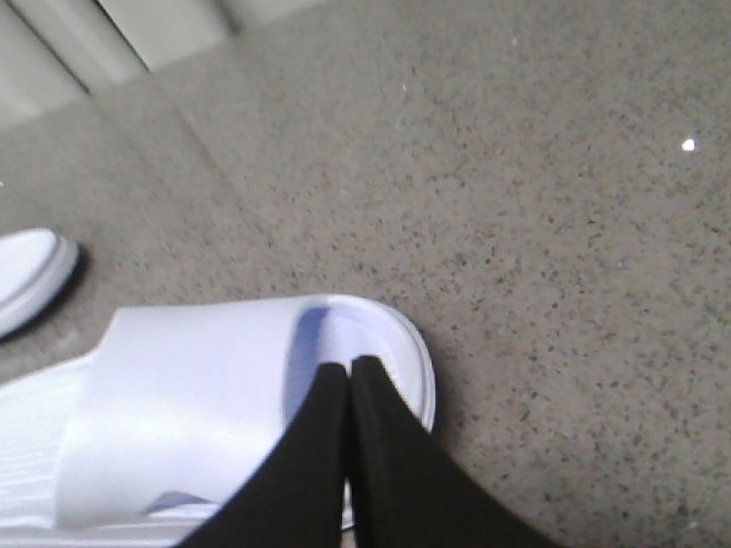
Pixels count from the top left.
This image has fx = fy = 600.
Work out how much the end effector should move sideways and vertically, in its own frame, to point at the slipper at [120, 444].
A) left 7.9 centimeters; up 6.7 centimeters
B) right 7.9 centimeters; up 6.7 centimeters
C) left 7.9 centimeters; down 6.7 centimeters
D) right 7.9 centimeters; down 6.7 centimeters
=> C
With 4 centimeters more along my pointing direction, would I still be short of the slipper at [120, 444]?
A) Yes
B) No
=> A
